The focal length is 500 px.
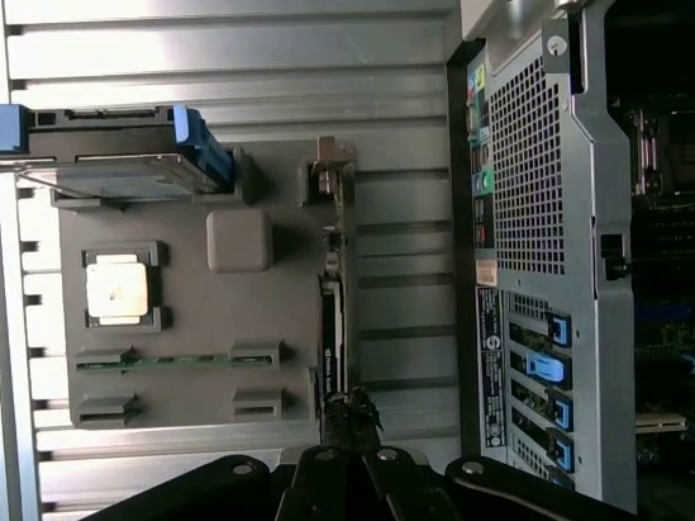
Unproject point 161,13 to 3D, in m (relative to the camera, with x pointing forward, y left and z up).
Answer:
(0.364, 0.139, 0.184)

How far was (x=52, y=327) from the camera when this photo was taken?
363 millimetres

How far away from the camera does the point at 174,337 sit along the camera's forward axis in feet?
1.191

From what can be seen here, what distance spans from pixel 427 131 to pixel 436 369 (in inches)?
7.12

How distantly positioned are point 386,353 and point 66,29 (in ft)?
1.119

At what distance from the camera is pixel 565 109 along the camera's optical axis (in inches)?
9.23

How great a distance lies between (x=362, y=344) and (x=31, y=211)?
268 millimetres

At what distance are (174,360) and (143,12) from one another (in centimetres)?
25.8

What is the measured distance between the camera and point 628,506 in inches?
8.70

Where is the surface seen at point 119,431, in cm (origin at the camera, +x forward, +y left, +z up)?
(37.0, 17.5, -13.1)

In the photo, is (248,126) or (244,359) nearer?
(244,359)

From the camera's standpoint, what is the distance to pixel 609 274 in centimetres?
21.6

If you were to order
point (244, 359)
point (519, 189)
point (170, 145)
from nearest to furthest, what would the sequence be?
point (170, 145), point (519, 189), point (244, 359)

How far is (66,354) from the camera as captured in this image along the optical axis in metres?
0.357

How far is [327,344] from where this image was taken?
0.296 m

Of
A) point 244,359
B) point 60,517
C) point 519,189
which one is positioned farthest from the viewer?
point 60,517

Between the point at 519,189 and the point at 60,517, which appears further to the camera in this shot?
the point at 60,517

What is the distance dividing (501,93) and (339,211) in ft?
0.400

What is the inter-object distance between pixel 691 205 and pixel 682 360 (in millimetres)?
115

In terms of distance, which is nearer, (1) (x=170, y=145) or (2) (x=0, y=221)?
(1) (x=170, y=145)

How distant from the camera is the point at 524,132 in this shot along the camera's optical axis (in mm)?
281

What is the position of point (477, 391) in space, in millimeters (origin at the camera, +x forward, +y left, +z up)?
(371, -96, -96)

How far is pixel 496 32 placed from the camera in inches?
12.13
